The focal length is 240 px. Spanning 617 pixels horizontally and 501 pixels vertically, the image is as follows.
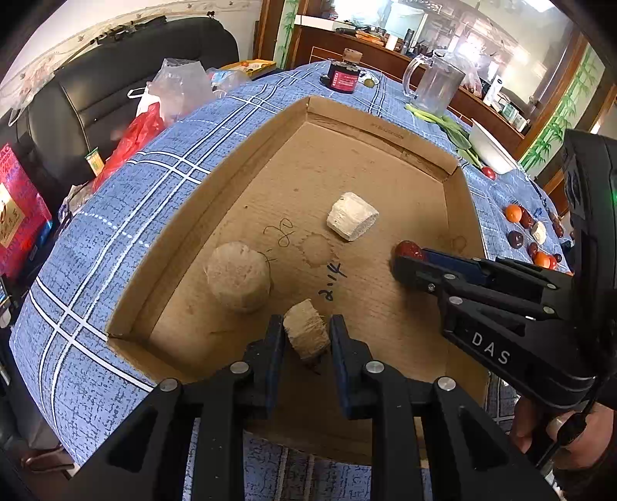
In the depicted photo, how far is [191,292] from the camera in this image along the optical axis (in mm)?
131

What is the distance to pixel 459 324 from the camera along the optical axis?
8.2 centimetres

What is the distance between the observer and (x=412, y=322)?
15.1cm

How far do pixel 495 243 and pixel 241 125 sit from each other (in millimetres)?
336

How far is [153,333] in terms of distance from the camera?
114 millimetres

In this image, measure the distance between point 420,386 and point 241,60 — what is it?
159.5 cm

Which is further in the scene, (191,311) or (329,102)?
(329,102)

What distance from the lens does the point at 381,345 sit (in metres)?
0.138

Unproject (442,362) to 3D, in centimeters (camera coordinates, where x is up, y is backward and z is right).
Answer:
(-7.5, -14.0, 9.8)

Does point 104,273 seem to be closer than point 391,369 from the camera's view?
No

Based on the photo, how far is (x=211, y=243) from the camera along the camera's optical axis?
0.152 meters

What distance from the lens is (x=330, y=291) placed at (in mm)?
149

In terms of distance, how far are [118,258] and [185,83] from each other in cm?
62.4

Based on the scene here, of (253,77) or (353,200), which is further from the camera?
(253,77)

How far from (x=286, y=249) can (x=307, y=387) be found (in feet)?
0.291

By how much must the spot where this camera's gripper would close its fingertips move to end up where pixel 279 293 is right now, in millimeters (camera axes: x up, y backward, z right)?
(14, -11, -17)

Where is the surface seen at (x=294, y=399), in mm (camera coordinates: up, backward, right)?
(-76, -113, -7)

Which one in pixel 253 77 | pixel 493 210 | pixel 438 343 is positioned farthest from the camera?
pixel 253 77

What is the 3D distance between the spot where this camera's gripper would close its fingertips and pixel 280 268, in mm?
39

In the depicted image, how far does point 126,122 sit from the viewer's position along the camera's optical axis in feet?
1.868

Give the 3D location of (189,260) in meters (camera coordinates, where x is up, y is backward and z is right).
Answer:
(-0.001, -0.139, -0.075)

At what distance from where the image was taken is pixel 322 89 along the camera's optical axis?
1.057 ft

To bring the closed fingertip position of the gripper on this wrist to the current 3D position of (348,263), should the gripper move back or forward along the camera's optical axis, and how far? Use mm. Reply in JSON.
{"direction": "forward", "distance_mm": 32}

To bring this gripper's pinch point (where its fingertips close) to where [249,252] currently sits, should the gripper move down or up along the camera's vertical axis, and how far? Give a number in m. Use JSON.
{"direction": "up", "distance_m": 0.038}

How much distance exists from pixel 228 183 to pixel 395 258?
0.130m

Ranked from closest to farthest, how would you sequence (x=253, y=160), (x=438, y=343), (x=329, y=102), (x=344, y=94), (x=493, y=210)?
(x=438, y=343)
(x=253, y=160)
(x=329, y=102)
(x=493, y=210)
(x=344, y=94)

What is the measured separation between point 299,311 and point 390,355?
71 mm
